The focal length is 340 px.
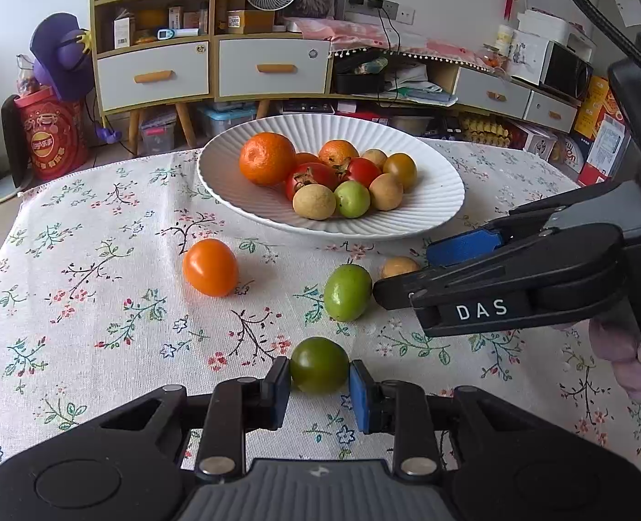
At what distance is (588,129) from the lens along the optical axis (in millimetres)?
1397

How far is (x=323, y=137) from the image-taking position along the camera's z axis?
1.050 ft

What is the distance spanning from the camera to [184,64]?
852 millimetres

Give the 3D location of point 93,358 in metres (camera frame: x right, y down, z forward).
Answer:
(-0.125, 0.051, 0.152)

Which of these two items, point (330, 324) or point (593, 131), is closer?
point (330, 324)

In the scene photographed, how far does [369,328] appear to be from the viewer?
0.189 metres

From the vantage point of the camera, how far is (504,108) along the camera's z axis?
4.169 ft

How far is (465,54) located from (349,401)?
1.440 metres

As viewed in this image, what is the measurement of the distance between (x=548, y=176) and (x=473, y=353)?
0.404m

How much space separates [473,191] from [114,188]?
0.369 meters

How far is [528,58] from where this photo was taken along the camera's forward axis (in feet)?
3.917

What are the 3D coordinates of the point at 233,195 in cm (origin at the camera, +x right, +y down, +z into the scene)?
(-5.6, -4.3, 21.7)

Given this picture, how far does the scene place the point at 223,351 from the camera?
6.62 inches

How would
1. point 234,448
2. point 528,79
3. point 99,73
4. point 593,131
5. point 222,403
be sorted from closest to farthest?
1. point 234,448
2. point 222,403
3. point 99,73
4. point 528,79
5. point 593,131

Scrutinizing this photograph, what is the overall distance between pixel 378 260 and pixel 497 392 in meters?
0.115

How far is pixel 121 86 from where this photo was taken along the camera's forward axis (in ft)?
2.676

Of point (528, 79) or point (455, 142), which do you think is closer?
point (455, 142)

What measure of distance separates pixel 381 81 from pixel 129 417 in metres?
1.242

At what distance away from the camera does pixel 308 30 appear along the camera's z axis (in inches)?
36.15

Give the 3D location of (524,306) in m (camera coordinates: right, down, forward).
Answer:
(0.067, 0.014, 0.097)

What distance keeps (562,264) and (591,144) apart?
206.4 cm

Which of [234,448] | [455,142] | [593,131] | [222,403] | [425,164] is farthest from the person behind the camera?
[593,131]

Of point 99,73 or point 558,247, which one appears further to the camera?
point 99,73
